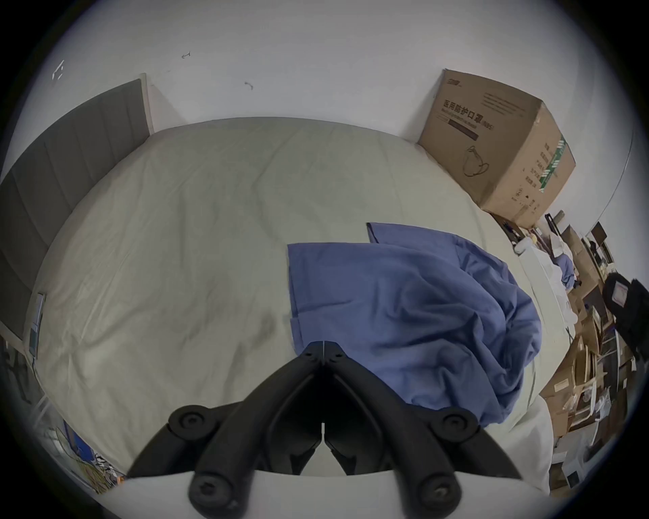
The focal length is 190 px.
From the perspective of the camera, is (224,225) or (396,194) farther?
(396,194)

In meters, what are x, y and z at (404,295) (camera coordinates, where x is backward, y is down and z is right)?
(-0.251, 0.049, 0.111)

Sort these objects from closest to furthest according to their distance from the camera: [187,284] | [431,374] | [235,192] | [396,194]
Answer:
[431,374], [187,284], [235,192], [396,194]

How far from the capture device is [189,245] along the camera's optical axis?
247 mm

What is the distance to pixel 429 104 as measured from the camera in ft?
2.323

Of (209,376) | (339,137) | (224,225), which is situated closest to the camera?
(209,376)

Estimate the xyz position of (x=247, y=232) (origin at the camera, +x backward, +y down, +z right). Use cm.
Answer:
(-28.0, -4.3, -11.9)

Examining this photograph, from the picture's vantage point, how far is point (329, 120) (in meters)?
0.794

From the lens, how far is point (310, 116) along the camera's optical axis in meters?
0.774

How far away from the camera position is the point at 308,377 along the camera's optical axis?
0.246ft

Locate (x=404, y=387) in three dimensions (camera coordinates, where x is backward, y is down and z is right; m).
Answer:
(-0.172, 0.142, 0.089)

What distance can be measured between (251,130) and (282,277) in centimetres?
64.1

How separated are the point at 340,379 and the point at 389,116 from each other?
112.2 centimetres

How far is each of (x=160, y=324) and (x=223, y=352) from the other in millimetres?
97

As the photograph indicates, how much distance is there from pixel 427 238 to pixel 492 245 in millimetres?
277

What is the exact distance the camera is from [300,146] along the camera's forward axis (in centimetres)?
51.1

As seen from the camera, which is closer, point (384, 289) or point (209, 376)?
point (209, 376)

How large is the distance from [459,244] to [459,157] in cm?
56.5

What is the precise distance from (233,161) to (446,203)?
0.594 metres

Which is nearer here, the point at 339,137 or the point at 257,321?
the point at 257,321

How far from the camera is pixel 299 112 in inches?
29.58

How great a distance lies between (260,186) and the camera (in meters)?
0.356

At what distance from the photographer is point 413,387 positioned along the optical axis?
17.4 centimetres
